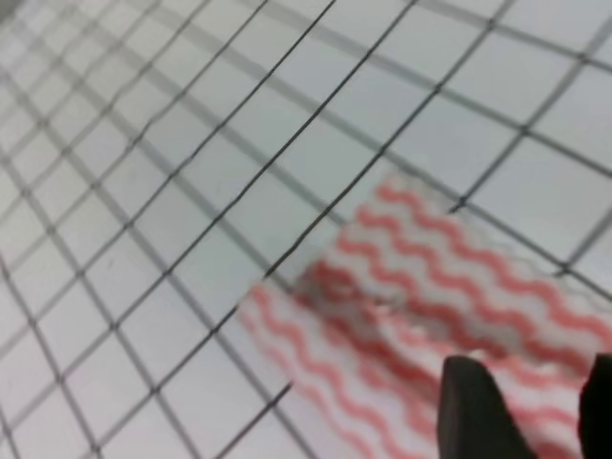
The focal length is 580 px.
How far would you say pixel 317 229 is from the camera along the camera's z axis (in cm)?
26.5

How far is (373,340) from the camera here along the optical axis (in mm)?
232

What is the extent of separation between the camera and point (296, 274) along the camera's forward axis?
0.854ft

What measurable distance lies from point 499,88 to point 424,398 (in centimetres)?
13.5

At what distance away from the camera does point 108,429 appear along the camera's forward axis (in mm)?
276

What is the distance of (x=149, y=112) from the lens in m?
0.35

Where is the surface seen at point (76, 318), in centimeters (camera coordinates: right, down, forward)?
(-11.6, 3.8, 31.0)

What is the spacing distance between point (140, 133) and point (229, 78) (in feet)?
0.20

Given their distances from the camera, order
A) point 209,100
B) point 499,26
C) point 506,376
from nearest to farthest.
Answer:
point 506,376
point 499,26
point 209,100

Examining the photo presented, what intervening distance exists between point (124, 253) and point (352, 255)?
0.429 ft

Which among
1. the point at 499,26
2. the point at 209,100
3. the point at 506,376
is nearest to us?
the point at 506,376

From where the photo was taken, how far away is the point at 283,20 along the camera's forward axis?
326mm

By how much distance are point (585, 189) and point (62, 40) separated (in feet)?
1.19

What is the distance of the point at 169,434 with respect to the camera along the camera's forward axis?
0.26 meters

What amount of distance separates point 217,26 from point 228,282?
0.17 meters

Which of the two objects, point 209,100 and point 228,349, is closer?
point 228,349

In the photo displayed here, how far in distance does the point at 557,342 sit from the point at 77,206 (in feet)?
0.87

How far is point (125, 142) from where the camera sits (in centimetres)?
34.6

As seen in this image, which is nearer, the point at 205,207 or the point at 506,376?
the point at 506,376

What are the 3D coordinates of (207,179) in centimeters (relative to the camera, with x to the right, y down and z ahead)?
(-4.7, -3.5, 30.6)

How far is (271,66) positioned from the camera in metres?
0.32

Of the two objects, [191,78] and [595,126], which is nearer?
[595,126]

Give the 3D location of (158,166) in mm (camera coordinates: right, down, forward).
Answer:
(-77, -44, 326)
